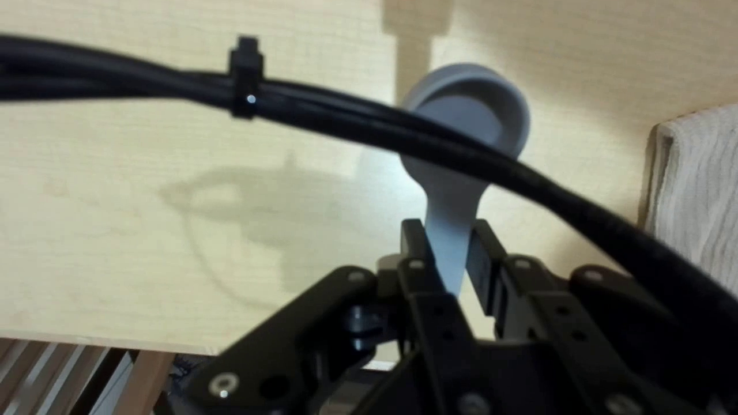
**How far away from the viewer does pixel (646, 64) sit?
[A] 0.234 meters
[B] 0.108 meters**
[A]

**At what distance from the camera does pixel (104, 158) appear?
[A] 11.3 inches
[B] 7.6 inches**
[A]

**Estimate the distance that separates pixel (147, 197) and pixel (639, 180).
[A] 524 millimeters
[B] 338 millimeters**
[B]

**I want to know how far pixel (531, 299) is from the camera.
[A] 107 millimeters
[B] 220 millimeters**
[A]

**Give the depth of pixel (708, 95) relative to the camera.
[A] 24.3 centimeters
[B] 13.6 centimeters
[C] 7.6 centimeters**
[A]

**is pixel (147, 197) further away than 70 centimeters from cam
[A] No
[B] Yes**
[A]

